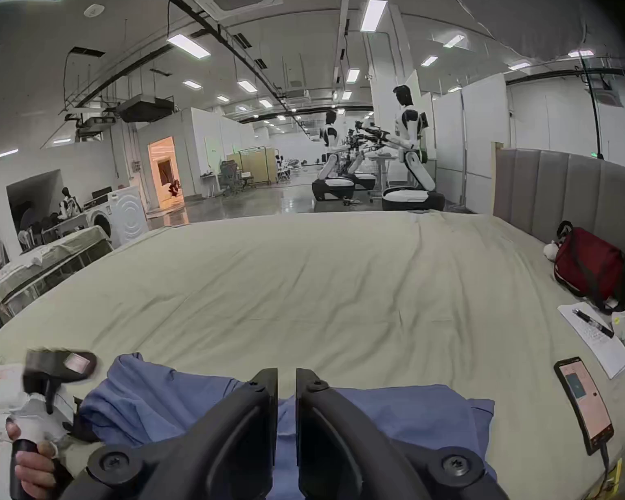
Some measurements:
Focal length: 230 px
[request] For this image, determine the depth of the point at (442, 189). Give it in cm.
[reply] about 354.1 cm
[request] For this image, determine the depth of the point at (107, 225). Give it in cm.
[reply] about 198.7 cm
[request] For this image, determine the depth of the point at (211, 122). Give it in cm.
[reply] about 658.4 cm
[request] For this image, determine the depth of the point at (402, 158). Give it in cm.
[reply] about 240.8 cm
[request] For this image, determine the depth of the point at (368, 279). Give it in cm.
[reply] about 46.4 cm
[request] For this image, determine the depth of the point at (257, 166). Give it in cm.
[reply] about 731.3 cm
